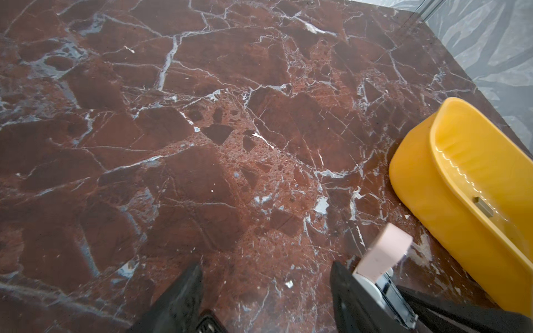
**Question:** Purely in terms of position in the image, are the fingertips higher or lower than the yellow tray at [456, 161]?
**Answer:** Lower

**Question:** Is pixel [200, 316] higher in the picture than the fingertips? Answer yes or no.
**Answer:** No

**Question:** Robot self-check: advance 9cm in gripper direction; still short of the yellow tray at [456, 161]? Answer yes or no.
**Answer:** Yes

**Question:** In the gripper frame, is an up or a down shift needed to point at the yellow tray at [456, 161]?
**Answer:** down

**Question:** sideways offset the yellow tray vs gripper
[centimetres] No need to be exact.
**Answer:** right 29

